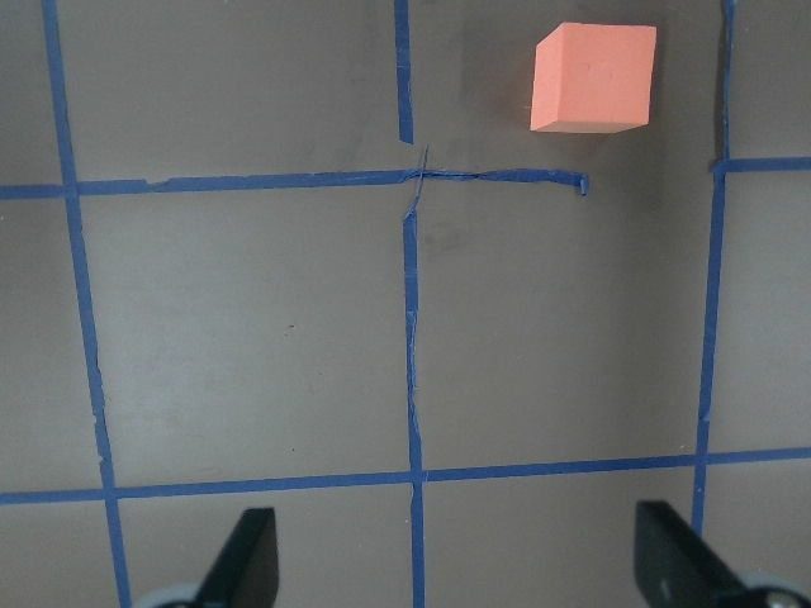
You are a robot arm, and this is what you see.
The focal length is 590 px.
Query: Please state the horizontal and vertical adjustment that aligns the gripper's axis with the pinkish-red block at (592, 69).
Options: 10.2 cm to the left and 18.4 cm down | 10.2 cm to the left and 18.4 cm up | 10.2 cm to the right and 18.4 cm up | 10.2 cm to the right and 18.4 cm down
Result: 10.2 cm to the right and 18.4 cm up
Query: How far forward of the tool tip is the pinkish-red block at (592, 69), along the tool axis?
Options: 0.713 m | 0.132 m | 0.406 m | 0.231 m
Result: 0.231 m
